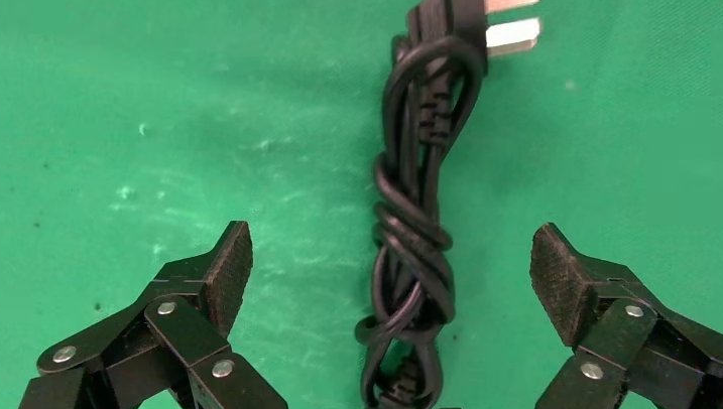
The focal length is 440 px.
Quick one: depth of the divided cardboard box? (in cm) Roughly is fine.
Divided cardboard box not found
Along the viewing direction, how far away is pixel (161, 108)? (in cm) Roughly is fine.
About 20 cm
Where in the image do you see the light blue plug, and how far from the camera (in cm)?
Not in view
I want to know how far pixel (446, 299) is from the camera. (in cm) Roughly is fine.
About 19 cm
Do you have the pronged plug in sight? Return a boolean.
True
